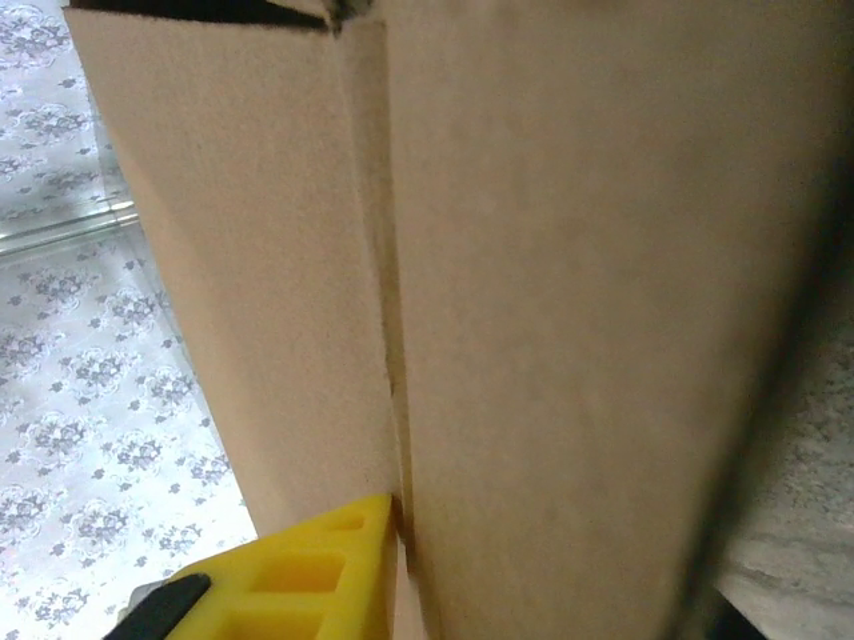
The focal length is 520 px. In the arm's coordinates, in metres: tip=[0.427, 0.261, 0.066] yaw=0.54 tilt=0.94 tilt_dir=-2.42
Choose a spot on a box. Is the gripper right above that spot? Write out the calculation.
Box: pixel (482, 250)
Where the gripper would land: (434, 517)
Offset right in the image ~ 0.005 m
Offset up in the image ~ 0.053 m
Image right, in the arm's axes = (cos(yaw), sin(yaw)) = (cos(0.54), sin(0.54)) = (0.858, 0.514)
Image up, in the arm's axes = (-sin(yaw), cos(yaw)) = (-0.514, 0.858)
Move = offset right * image right + offset up * image up = 0.005 * (0.858, 0.514) + 0.053 * (-0.514, 0.858) = (-0.023, 0.048) m
Goal = tip + move = (0.427, 0.261) + (-0.023, 0.048) = (0.404, 0.309) m
Length of the move = sqrt((-0.023)**2 + 0.048**2) = 0.053 m
Lined up (within 0.02 m)? 0.053 >= 0.02, so no
